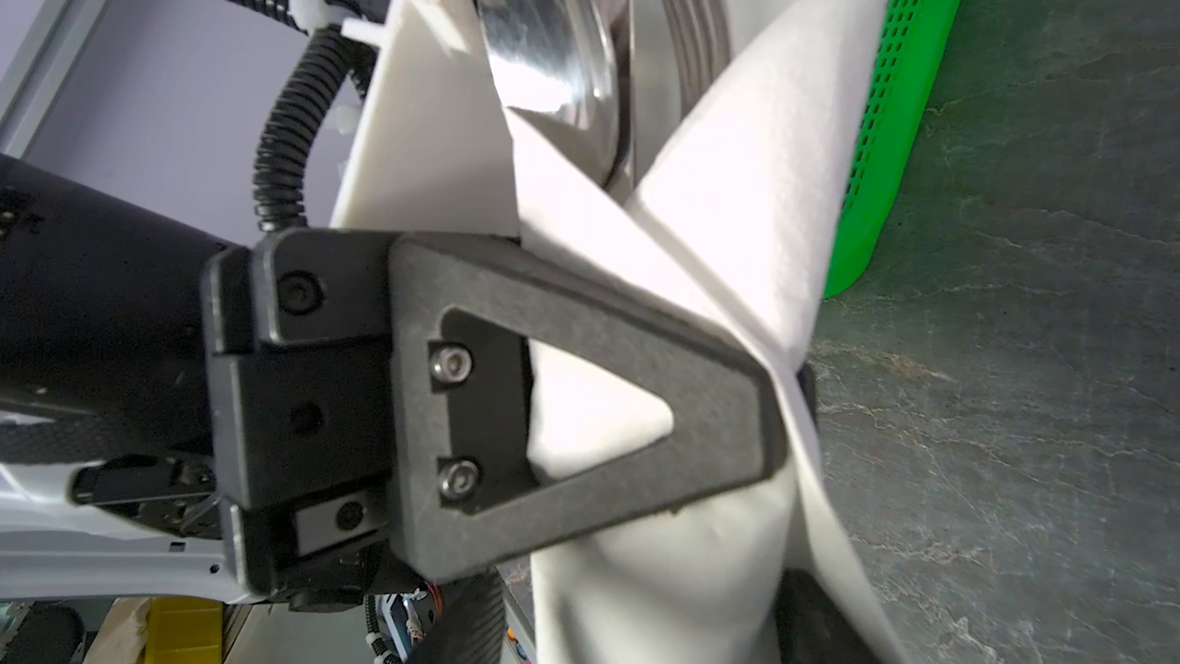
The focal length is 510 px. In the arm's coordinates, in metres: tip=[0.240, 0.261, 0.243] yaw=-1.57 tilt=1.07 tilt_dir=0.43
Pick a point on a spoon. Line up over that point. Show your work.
Spoon: pixel (542, 25)
Going straight down, the gripper lands at: (632, 601)
Offset right in the image ≈ 0.012 m, ignoring height (the point only appears left of the landing spot because of the viewpoint)
Offset up in the image ≈ 0.093 m
Image right, in the arm's axes = (cos(yaw), sin(yaw)) = (cos(-1.57), sin(-1.57)) = (0.001, -1.000)
Image up, in the arm's axes = (-sin(yaw), cos(yaw)) = (1.000, 0.001)
Move = offset right * image right + offset up * image up = 0.012 * (0.001, -1.000) + 0.093 * (1.000, 0.001) = (0.093, -0.012) m
New position = tip + move = (0.240, 0.261) + (0.093, -0.012) = (0.333, 0.249) m
Length of the move = sqrt(0.093^2 + (-0.012)^2) = 0.094 m
Lined up before the move (within 0.02 m)? 0.094 >= 0.02, so no
